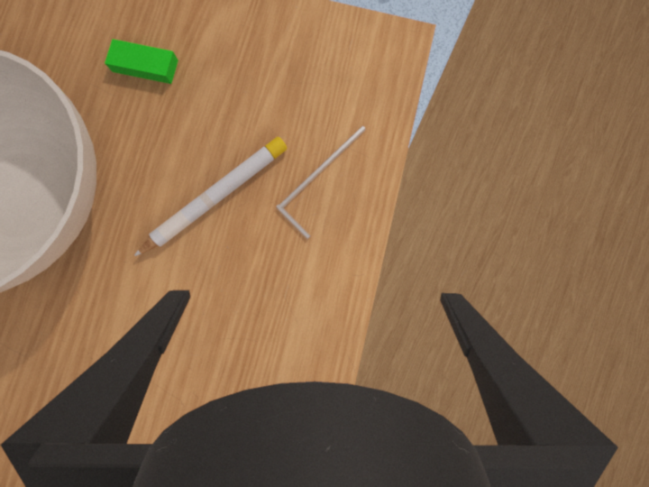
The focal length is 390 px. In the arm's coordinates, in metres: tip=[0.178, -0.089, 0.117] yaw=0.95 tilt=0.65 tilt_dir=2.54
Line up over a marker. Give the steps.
Marker: pixel (214, 195)
Spot straight below the gripper: (317, 297)
Gap right in the picture ≈ -0.070 m
Gap up in the picture ≈ 0.068 m
Picture right, in the arm's axes = (cos(yaw), sin(yaw)) = (cos(0.95), sin(0.95)) = (0.582, 0.813)
Picture up, in the arm's axes = (-sin(yaw), cos(yaw)) = (-0.813, 0.582)
Move = gap right × picture right + gap up × picture up = -0.070 × (0.582, 0.813) + 0.068 × (-0.813, 0.582) = (-0.096, -0.017) m
Target = tip + move = (0.178, -0.089) + (-0.096, -0.017) = (0.082, -0.106) m
Distance to move = √((-0.096)² + (-0.017)²) = 0.097 m
Lined up before moving (within 0.02 m)? 0.097 ≥ 0.02, so no
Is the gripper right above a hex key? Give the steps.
Hex key: pixel (310, 179)
Spot straight below the gripper: (317, 297)
Gap right in the picture ≈ -0.006 m
Gap up in the picture ≈ 0.081 m
Picture right, in the arm's axes = (cos(yaw), sin(yaw)) = (cos(0.95), sin(0.95)) = (0.582, 0.813)
Picture up, in the arm's axes = (-sin(yaw), cos(yaw)) = (-0.813, 0.582)
Move = gap right × picture right + gap up × picture up = -0.006 × (0.582, 0.813) + 0.081 × (-0.813, 0.582) = (-0.069, 0.042) m
Target = tip + move = (0.178, -0.089) + (-0.069, 0.042) = (0.109, -0.047) m
Distance to move = √((-0.069)² + 0.042²) = 0.081 m
Lined up (within 0.02 m)? 0.081 ≥ 0.02, so no
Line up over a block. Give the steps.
Block: pixel (141, 61)
Spot straight below the gripper: (317, 297)
Gap right in the picture ≈ -0.127 m
Gap up in the picture ≈ 0.164 m
Picture right, in the arm's axes = (cos(yaw), sin(yaw)) = (cos(0.95), sin(0.95)) = (0.582, 0.813)
Picture up, in the arm's axes = (-sin(yaw), cos(yaw)) = (-0.813, 0.582)
Move = gap right × picture right + gap up × picture up = -0.127 × (0.582, 0.813) + 0.164 × (-0.813, 0.582) = (-0.207, -0.008) m
Target = tip + move = (0.178, -0.089) + (-0.207, -0.008) = (-0.029, -0.097) m
Distance to move = √((-0.207)² + (-0.008)²) = 0.207 m
Lined up before moving (within 0.02 m)? 0.207 ≥ 0.02, so no
